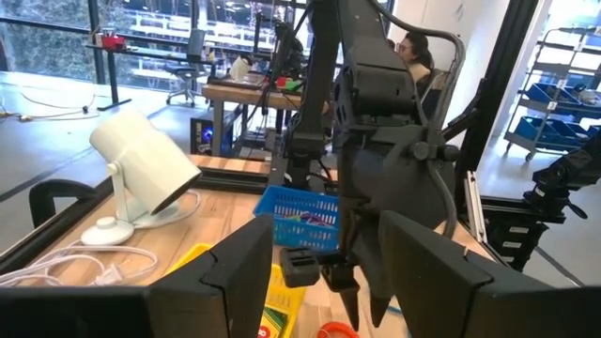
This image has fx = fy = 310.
Query: Is the yellow bin near (x=285, y=299) left or right of the robot hand?
1: right
2: left
Result: 2: left
Query: How far does the hand have to reach forward to get level with the yellow bin near (x=285, y=299)?
1: 0.069 meters
2: 0.199 meters
3: 0.117 meters
Result: 2: 0.199 meters
Query: The yellow bin near (x=285, y=299) relative to the end effector axis, up/down, as seen from the wrist camera?
1: up by 0.217 meters
2: down by 0.217 meters
Result: 2: down by 0.217 meters
